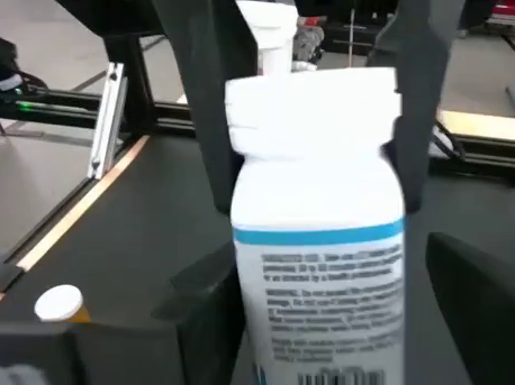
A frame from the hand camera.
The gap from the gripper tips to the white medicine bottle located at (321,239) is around 4 cm.
